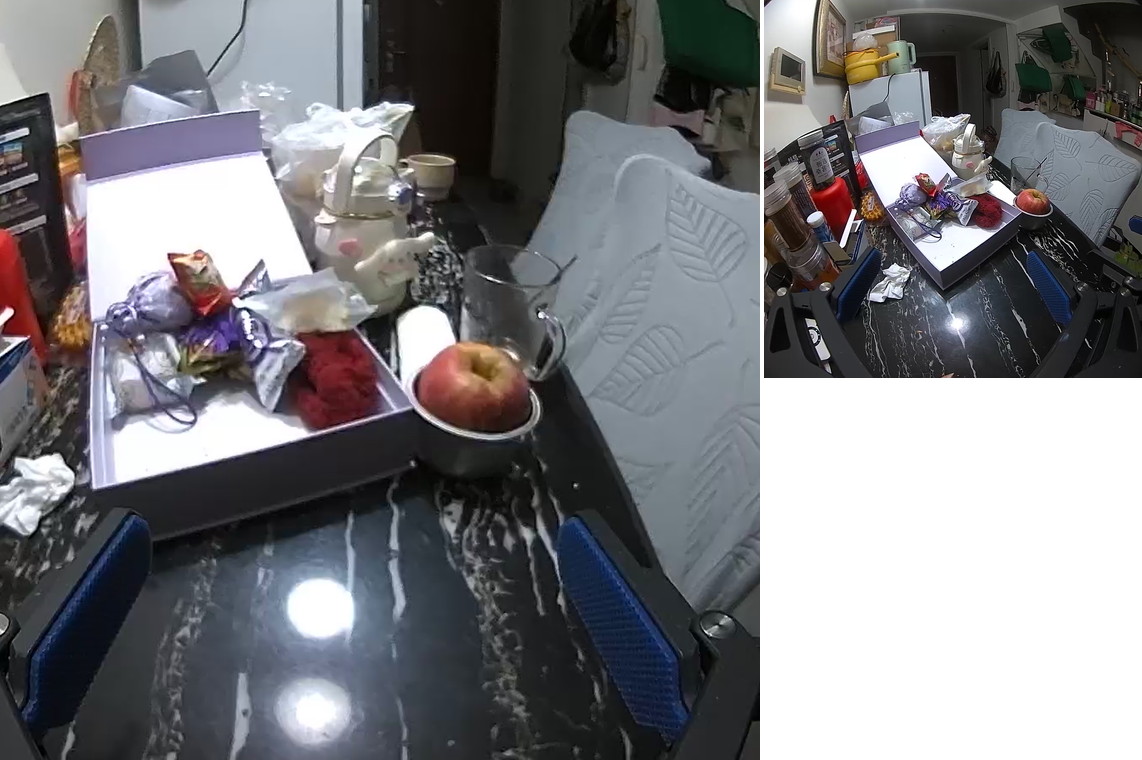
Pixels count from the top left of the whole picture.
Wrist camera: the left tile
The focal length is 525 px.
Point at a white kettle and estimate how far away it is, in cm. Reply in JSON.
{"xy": [365, 225], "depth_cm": 49.3}
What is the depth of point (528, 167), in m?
3.282
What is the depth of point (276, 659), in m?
0.255
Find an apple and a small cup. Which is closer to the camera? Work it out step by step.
Apple: pixel (474, 385), depth ≈ 33.1 cm
Small cup: pixel (432, 172), depth ≈ 88.6 cm
Compare the depths: 33.1 < 88.6
Answer: apple
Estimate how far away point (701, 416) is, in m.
0.417
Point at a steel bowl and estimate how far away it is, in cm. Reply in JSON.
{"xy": [470, 450], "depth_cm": 33.7}
